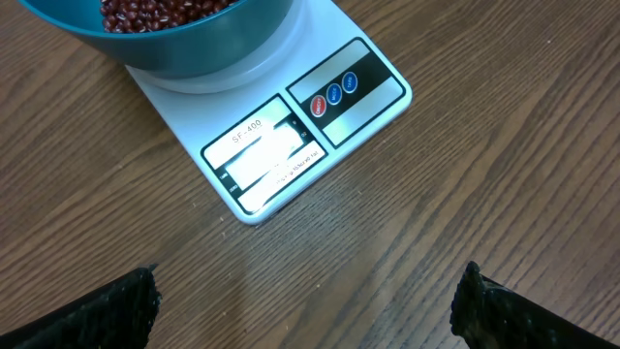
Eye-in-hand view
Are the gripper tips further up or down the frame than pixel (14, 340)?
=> up
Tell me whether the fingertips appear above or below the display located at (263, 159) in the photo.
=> below
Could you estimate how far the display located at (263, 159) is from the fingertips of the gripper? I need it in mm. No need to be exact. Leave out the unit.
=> 127
